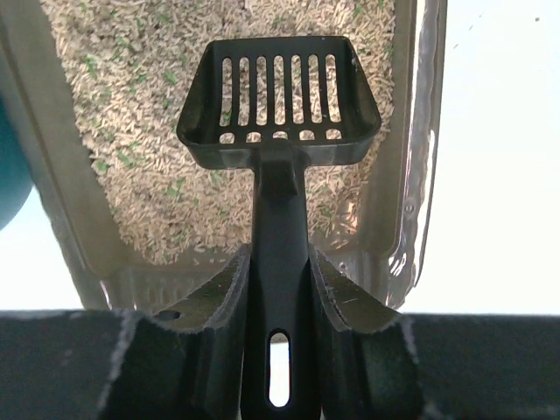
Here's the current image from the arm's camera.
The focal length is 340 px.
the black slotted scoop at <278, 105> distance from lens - 8 inches
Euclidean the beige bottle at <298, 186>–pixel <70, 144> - no beige bottle in view
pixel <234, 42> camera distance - 8 inches
